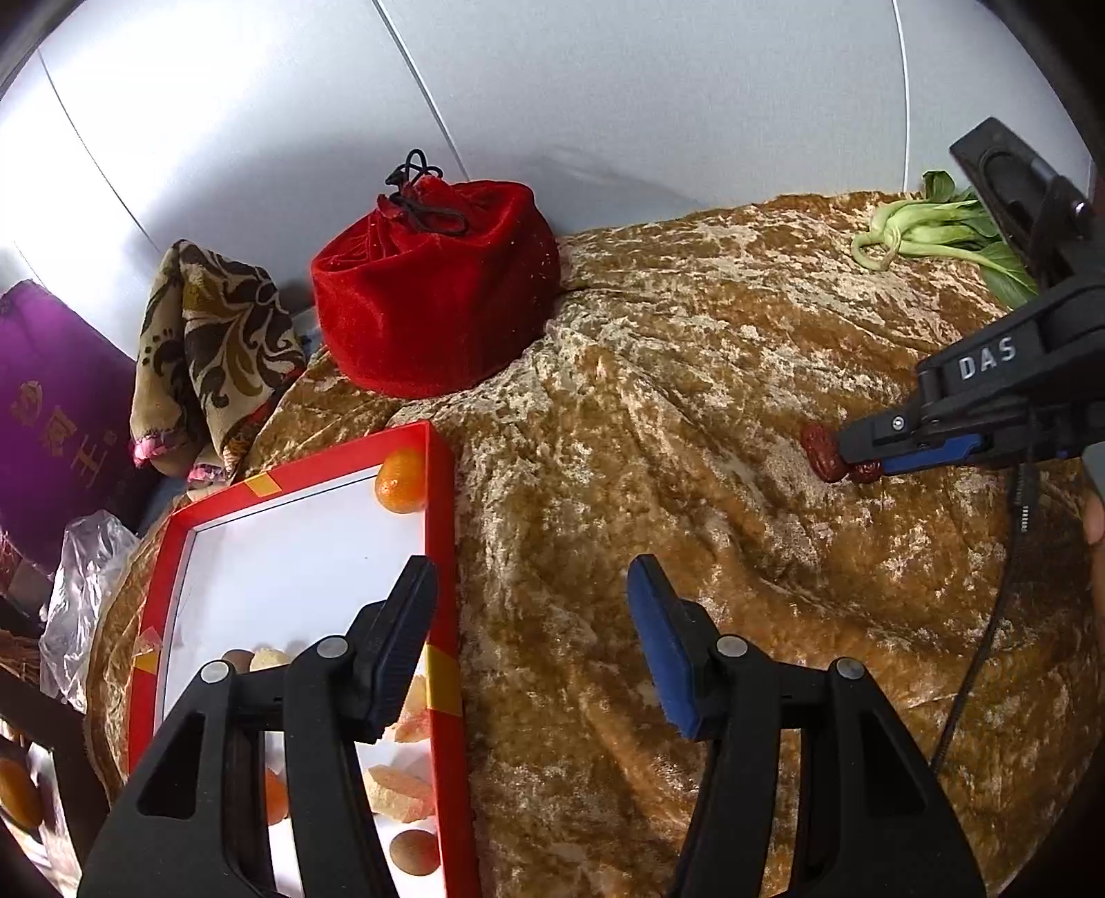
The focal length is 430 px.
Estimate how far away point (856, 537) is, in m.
0.14
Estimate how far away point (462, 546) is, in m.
0.20
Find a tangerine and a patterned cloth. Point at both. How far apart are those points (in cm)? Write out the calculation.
Tangerine: at (400, 481), depth ≈ 19.6 cm
Patterned cloth: at (206, 345), depth ≈ 26.2 cm
Gap in the image plane ≈ 22.4 cm
Depth gap = 26.2 − 19.6 = 6.6 cm
Distance = √(gap in the image plane² + depth gap²) = √(22.4² + 6.6²) = 23.4 cm
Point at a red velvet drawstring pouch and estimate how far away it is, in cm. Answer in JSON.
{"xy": [434, 291], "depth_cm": 21.3}
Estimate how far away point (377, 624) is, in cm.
8.4
